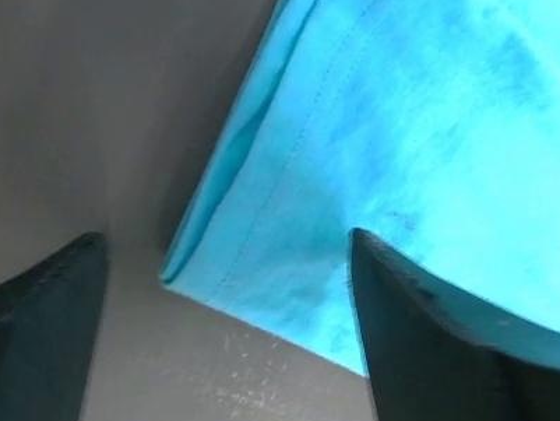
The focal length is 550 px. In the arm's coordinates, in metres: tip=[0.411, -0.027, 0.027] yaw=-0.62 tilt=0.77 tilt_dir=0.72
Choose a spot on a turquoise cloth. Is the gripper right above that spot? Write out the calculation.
Turquoise cloth: pixel (448, 97)
Where the gripper would land: (225, 243)
Gap right in the picture ~ 0.064 m
Gap up in the picture ~ 0.040 m
Picture right, in the arm's axes = (cos(yaw), sin(yaw)) = (cos(-0.62), sin(-0.62)) = (0.814, -0.581)
Picture up, in the arm's axes = (-sin(yaw), cos(yaw)) = (0.581, 0.814)
Move = gap right * picture right + gap up * picture up = 0.064 * (0.814, -0.581) + 0.040 * (0.581, 0.814) = (0.075, -0.005) m
Goal = tip + move = (0.411, -0.027) + (0.075, -0.005) = (0.486, -0.032) m
Distance to move = sqrt(0.075**2 + (-0.005)**2) = 0.075 m
Lined up (within 0.02 m)? 0.075 >= 0.02, so no
